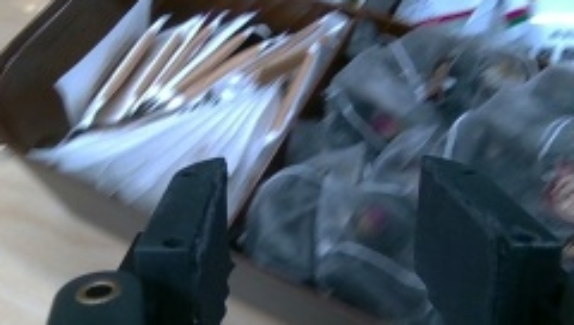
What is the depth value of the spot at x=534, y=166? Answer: ~176 mm
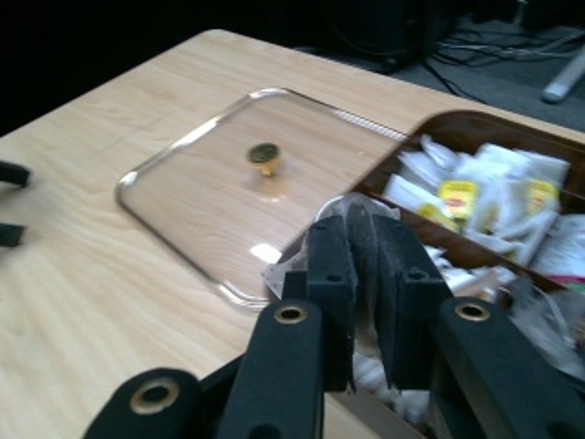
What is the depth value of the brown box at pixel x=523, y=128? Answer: ~313 mm
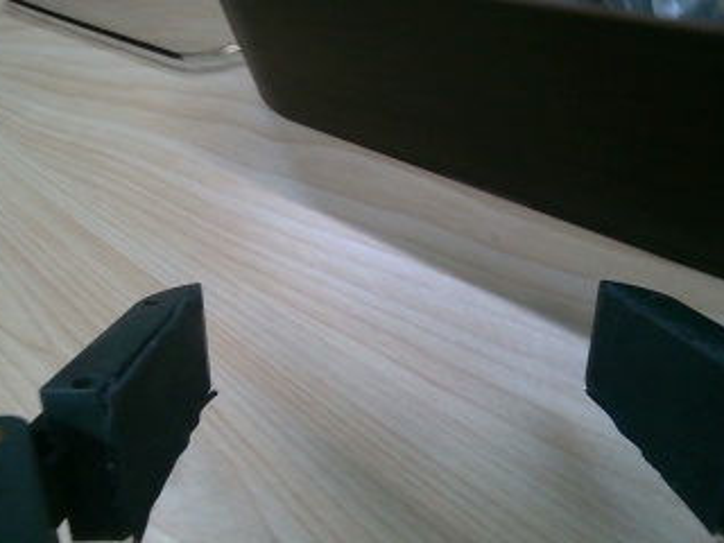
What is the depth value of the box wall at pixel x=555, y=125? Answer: ~120 mm
